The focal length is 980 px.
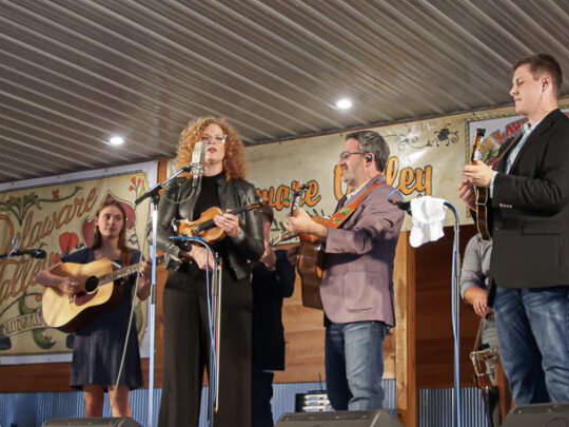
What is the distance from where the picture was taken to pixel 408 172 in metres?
8.09

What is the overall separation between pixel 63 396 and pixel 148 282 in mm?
3645

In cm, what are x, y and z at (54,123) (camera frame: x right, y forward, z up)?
(-198, 865, 78)

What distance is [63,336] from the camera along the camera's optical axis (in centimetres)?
951

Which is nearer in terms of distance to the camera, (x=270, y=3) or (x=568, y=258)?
(x=568, y=258)

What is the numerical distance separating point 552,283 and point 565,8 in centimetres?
322

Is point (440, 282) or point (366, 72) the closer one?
point (366, 72)

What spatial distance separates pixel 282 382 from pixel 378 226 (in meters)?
4.06

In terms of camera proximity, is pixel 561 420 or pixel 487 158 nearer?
pixel 561 420

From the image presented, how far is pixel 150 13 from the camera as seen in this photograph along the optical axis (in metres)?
6.36

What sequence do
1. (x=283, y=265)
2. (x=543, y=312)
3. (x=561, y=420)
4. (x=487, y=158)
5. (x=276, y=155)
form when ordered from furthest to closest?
1. (x=276, y=155)
2. (x=283, y=265)
3. (x=487, y=158)
4. (x=543, y=312)
5. (x=561, y=420)

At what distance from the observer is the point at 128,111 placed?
8.26m

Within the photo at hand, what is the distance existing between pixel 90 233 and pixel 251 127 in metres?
2.02

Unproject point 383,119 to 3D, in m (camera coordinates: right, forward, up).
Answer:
(0.83, 8.28, 0.79)

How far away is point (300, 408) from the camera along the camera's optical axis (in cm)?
752

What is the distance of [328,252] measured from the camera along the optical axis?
4.71 metres

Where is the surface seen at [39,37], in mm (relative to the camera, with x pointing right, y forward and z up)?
(-1659, 6799, 1196)

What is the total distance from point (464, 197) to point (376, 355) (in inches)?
40.1

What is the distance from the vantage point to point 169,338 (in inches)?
187

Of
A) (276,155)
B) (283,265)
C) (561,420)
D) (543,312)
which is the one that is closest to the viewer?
(561,420)

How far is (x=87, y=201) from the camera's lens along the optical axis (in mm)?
9684

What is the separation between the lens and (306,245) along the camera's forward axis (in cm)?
489

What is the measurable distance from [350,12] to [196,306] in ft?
7.90
